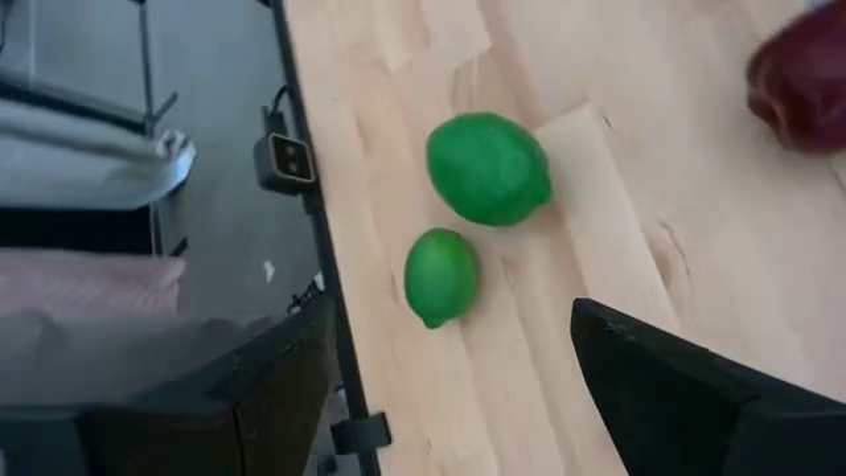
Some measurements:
Does dragging the dark red pepper @ (797, 64) rightward take it away from the middle of the image?

yes

Would pushing the dark red pepper @ (797, 64) toward the gripper mean moving it leftward in the camera's view?

yes

